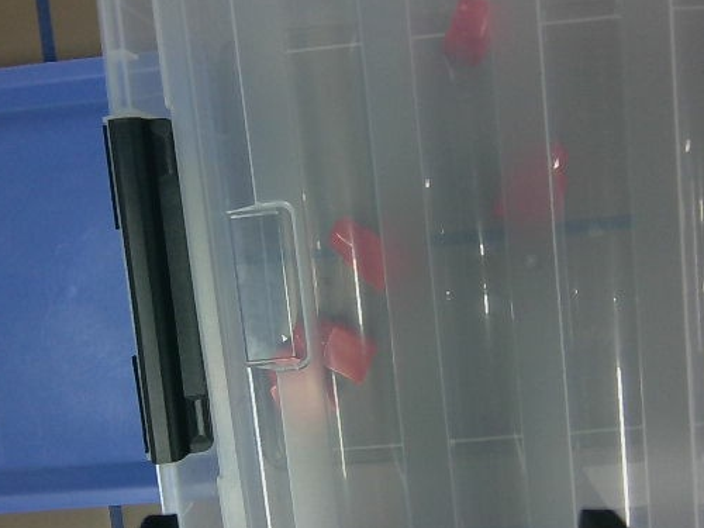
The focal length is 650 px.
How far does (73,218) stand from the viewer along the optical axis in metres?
0.49

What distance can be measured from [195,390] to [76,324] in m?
0.21

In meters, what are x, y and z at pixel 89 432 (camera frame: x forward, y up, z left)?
(0.507, -0.135, 0.209)

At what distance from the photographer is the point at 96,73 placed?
459 millimetres

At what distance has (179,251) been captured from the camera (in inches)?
12.97

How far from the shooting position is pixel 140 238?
0.32 meters

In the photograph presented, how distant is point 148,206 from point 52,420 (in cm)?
27.8

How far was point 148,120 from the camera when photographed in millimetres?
322

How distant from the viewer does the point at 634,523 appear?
0.29m

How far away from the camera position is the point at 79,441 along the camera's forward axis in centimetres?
50.8

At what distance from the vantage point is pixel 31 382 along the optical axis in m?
0.51

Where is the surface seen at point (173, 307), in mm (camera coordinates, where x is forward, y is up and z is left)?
(329, -22, 91)

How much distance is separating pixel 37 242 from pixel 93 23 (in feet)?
0.56

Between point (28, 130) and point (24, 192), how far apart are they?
0.153 ft

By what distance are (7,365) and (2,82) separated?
0.706 ft

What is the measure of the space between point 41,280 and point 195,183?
0.796 feet

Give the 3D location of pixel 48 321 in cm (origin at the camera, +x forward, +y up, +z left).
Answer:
(50.0, -4.5, 23.7)

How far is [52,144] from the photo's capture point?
1.604 feet
